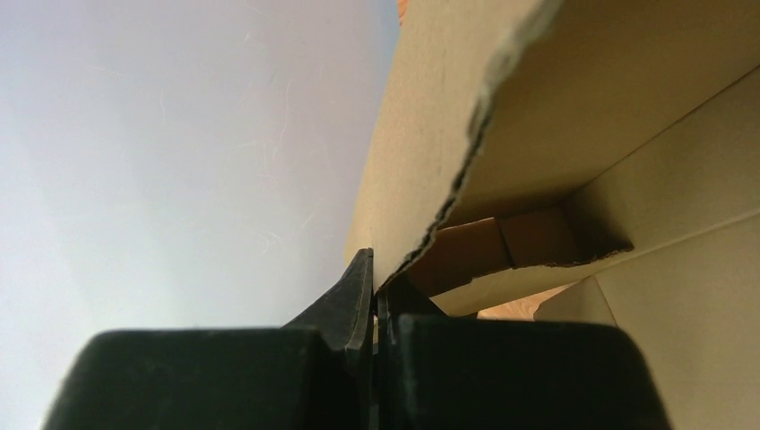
To line up with the box located at <568, 124>, the gripper must shift right.
Depth-wise, along the approach, the box located at <568, 124> lies in front of the fingers by 6.7 centimeters.
